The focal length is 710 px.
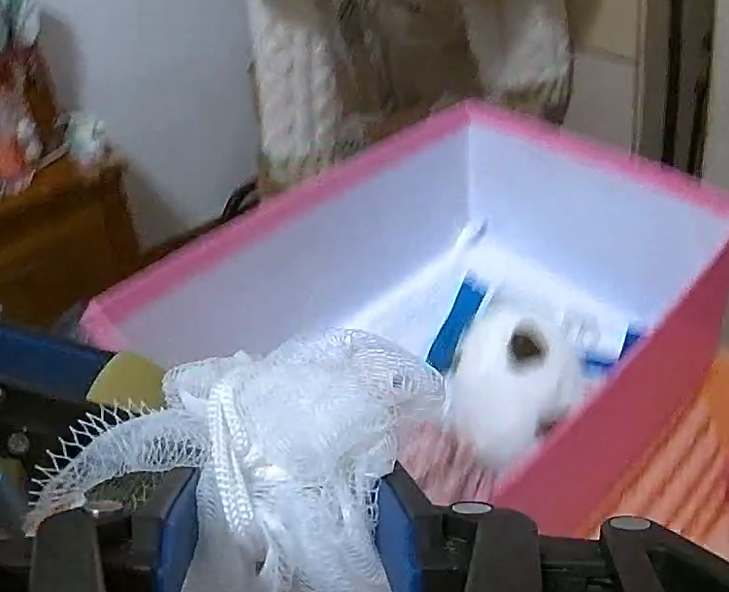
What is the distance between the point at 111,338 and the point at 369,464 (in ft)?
0.719

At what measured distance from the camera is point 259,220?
15.13 inches

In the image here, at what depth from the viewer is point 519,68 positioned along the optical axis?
4.028 feet

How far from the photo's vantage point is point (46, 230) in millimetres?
1075

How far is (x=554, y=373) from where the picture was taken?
32.2 centimetres

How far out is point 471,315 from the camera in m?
0.433

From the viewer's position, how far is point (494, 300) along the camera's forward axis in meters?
0.442

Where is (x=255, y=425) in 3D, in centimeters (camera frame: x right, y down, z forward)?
(-2.1, 2.5, 13.6)

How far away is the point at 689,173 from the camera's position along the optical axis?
1.093 meters

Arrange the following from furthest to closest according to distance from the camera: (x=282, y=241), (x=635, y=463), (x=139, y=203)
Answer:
(x=139, y=203) → (x=282, y=241) → (x=635, y=463)

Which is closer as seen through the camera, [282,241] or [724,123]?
[282,241]

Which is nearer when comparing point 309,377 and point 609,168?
point 309,377

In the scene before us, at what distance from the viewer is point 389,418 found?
0.449 ft

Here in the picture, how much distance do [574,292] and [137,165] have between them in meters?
1.286

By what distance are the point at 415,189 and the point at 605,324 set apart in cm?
14.8

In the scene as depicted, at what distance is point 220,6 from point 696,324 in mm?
1415

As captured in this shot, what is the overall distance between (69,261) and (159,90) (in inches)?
21.42

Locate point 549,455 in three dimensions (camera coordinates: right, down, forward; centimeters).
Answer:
(6.7, 5.6, 25.0)

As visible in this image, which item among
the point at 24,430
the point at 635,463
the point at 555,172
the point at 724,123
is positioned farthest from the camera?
the point at 724,123

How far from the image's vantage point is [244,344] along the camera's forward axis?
1.347ft

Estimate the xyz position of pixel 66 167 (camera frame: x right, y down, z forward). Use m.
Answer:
(-0.480, -0.213, 1.093)

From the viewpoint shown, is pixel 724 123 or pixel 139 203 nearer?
pixel 724 123

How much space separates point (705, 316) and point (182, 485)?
313 mm
